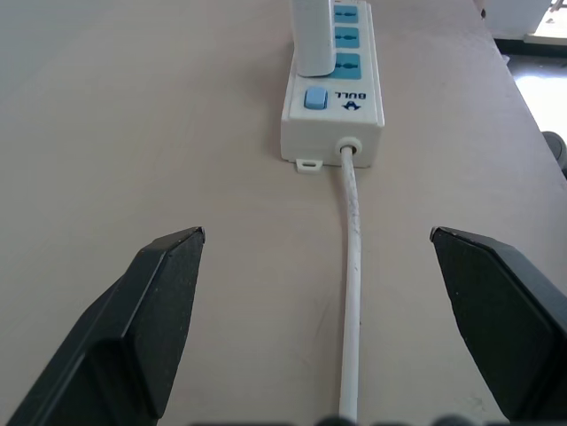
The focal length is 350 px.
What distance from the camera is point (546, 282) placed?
67 millimetres

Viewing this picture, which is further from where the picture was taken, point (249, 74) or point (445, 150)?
point (249, 74)

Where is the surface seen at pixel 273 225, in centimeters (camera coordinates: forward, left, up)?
(18.5, 0.6, -0.6)

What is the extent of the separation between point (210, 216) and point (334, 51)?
12.4 centimetres

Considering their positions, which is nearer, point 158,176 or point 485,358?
point 485,358

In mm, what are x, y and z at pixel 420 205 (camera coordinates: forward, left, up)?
(198, -78, 5)

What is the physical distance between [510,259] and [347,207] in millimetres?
117

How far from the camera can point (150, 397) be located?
0.066m

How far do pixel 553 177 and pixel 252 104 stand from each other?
7.92 inches

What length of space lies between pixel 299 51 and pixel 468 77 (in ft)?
0.511

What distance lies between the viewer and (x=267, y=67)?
0.278m

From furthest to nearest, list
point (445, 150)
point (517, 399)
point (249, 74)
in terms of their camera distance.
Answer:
point (249, 74), point (445, 150), point (517, 399)

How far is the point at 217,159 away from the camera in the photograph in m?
0.215

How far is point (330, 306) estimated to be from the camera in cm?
15.7

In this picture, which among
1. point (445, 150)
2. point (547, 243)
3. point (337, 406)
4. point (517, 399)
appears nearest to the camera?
point (517, 399)

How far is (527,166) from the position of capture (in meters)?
0.219

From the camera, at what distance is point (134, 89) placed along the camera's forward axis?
0.259 m

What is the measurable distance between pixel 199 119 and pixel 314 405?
0.187 meters

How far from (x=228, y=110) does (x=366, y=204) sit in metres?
0.119

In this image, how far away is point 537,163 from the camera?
22.0 cm

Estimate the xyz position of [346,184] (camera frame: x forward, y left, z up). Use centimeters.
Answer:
(19.2, -3.5, 1.7)

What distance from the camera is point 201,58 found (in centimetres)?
28.7
